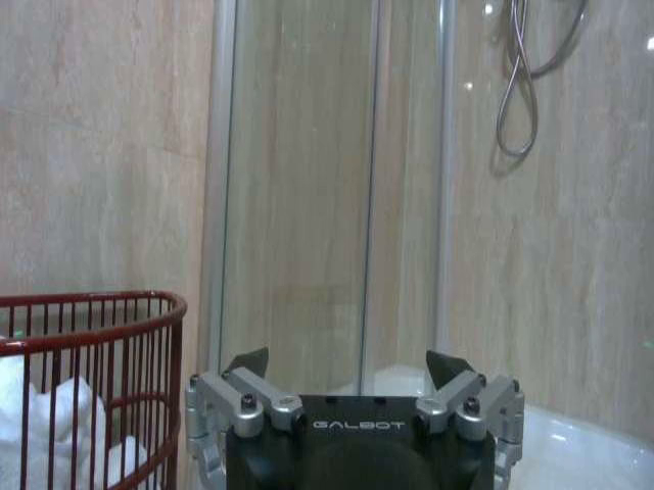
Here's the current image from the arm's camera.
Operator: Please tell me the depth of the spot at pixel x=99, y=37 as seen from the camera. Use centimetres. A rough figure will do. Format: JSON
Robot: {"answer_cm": 54}
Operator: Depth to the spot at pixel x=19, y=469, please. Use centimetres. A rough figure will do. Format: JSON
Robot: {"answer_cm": 32}
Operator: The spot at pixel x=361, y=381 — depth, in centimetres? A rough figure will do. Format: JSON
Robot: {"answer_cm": 47}
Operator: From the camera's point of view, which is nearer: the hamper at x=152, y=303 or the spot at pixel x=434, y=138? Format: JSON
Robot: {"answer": "spot at pixel x=434, y=138"}
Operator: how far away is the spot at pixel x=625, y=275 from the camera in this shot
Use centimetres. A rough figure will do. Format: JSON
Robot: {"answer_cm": 89}
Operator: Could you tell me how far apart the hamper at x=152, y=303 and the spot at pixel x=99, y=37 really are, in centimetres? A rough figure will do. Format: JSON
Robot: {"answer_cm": 34}
